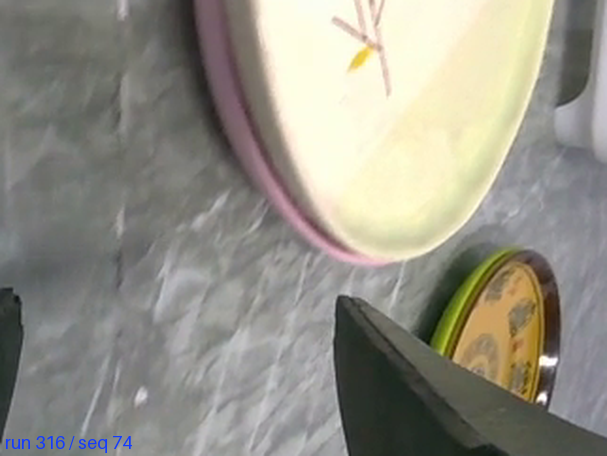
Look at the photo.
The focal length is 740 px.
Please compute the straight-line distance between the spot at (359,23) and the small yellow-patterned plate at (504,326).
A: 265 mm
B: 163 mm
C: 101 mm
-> A
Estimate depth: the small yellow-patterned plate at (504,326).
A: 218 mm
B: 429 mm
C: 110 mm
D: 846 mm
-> B
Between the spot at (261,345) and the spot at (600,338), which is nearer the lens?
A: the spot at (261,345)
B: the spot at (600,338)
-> A
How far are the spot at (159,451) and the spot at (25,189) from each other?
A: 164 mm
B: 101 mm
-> B
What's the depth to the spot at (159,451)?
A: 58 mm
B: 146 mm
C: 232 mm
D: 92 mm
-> C
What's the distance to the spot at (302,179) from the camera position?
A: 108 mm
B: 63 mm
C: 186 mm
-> C
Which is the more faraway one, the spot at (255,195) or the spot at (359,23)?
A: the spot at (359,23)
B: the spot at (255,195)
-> B
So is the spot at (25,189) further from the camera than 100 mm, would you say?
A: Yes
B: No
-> A
